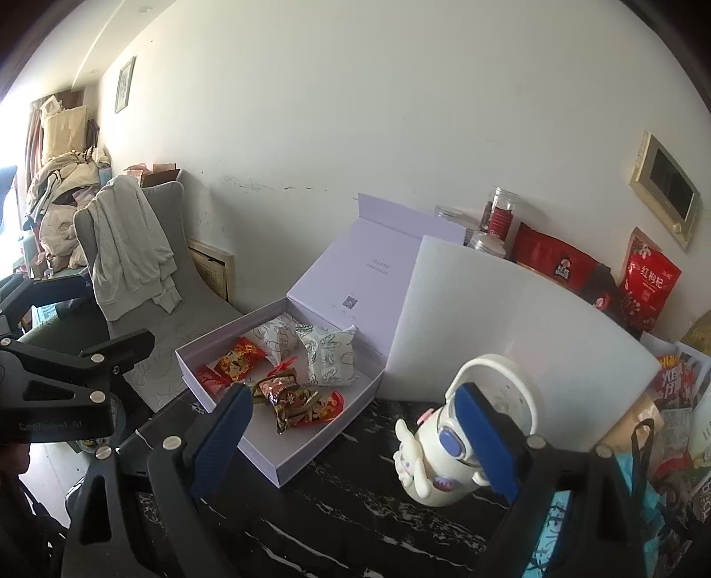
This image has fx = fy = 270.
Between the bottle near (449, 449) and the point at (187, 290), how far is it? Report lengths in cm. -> 96.3 cm
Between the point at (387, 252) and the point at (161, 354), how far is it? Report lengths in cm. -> 71.9 cm
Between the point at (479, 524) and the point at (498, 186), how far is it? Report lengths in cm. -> 57.3 cm
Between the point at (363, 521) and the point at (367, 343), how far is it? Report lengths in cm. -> 24.8 cm
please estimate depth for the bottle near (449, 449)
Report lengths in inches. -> 7.6 in
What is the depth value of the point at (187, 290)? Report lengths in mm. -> 855 mm
